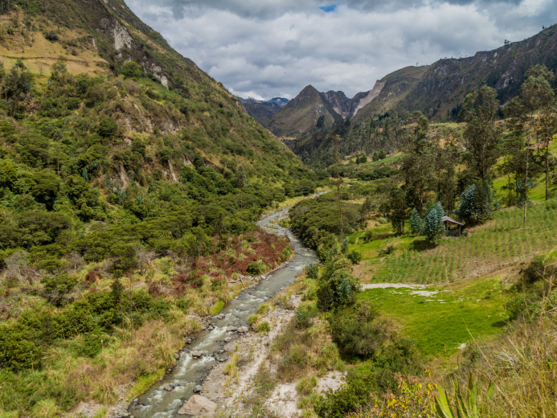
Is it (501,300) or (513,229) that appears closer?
(501,300)

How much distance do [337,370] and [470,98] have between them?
7504cm

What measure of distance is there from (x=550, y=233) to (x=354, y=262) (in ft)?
63.3

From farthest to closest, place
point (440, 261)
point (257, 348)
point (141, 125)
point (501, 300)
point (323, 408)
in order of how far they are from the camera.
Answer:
point (141, 125)
point (440, 261)
point (257, 348)
point (501, 300)
point (323, 408)

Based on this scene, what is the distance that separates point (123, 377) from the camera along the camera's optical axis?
17747 mm

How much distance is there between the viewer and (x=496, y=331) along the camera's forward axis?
13.2 m

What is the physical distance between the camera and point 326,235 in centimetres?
4988

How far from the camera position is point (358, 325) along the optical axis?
63.0ft

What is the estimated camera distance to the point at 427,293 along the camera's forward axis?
22.3m

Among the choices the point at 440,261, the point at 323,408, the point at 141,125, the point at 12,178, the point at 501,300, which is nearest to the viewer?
the point at 323,408

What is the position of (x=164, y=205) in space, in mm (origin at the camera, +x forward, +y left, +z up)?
(55139, 23169, 712)

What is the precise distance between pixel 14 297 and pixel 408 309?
1236 inches

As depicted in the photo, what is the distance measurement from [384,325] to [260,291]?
17.5 metres

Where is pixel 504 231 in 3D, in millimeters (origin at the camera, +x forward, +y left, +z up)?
(28789, -24400, -2399)

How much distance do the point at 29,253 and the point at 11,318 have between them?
419 inches

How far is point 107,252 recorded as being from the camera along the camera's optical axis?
3214 centimetres

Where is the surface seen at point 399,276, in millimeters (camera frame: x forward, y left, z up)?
(27872, -12632, -7075)

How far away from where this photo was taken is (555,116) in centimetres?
3503

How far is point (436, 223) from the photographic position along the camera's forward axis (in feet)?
105

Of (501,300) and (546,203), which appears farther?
(546,203)

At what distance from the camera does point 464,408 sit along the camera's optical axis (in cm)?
320

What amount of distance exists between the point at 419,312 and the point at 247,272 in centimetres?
2364

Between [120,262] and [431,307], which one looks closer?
[431,307]
